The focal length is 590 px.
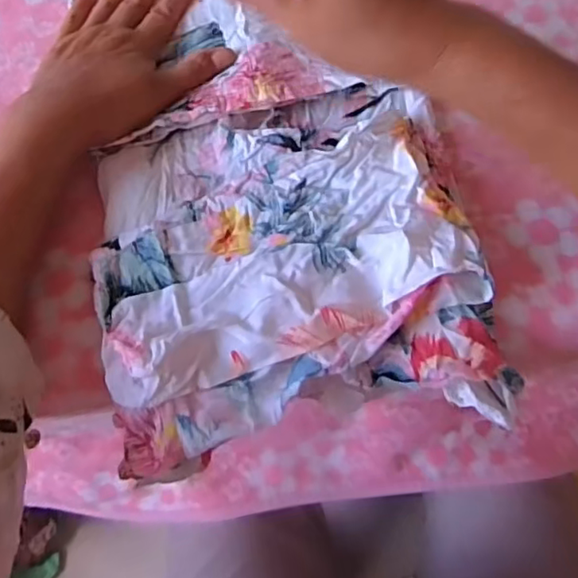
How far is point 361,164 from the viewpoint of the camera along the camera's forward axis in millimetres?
348

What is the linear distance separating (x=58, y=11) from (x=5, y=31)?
0.138 ft

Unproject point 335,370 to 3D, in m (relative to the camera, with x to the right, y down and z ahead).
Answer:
(0.022, 0.035, 0.305)

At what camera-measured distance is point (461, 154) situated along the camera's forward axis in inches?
14.89

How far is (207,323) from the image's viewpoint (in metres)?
0.305

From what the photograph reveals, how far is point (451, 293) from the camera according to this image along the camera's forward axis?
0.313 metres

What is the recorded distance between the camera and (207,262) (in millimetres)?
328

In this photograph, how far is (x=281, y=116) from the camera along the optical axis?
14.76 inches

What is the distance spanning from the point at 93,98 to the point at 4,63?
0.124 metres

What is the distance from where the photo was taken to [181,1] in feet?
1.352

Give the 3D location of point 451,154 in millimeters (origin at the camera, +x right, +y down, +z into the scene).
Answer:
(103, -90, 372)

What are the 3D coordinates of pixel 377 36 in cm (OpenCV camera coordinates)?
(4.2, -12.4, 27.1)

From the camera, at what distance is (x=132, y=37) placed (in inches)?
15.08

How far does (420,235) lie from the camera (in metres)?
0.317

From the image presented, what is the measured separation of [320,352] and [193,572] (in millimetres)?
320

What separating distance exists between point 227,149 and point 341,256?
0.338 ft
